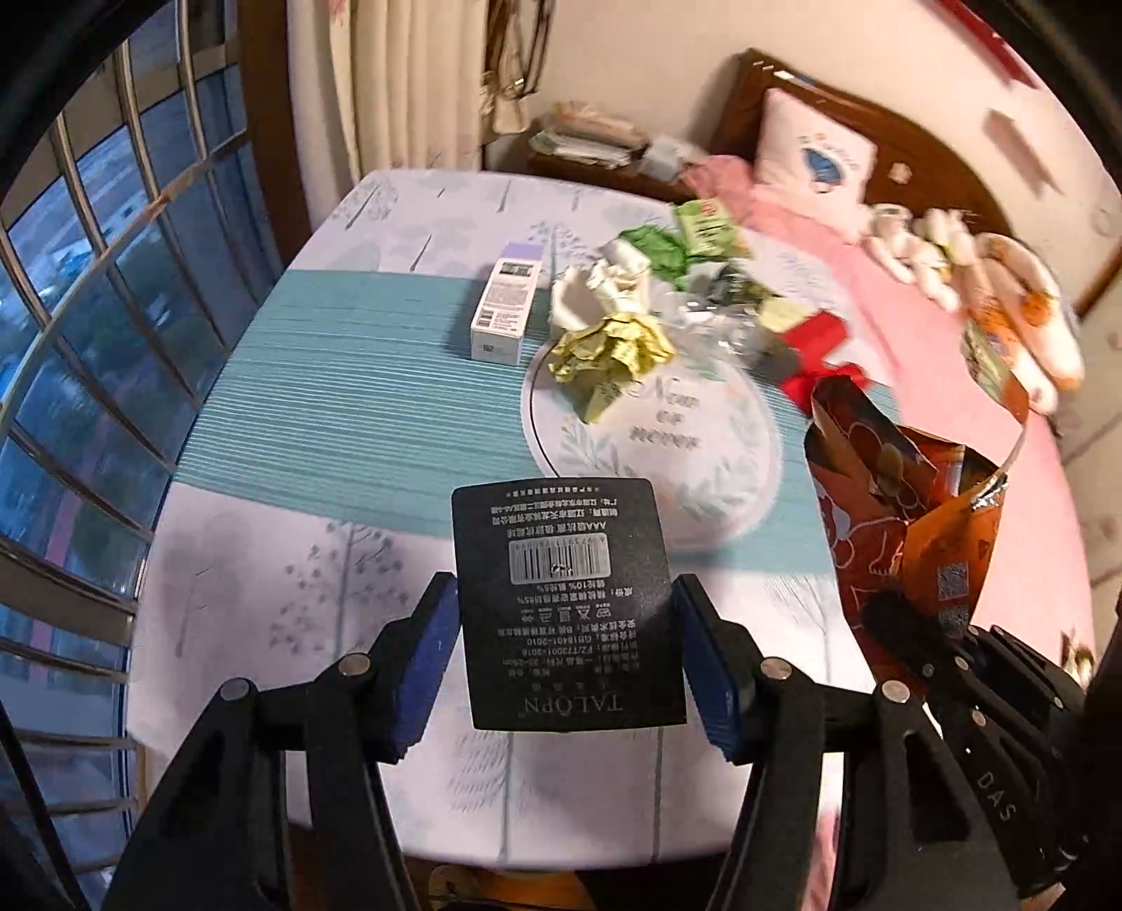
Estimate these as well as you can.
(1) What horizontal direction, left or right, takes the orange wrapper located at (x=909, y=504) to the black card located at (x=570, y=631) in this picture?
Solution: left
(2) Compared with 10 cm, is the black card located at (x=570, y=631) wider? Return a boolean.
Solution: false
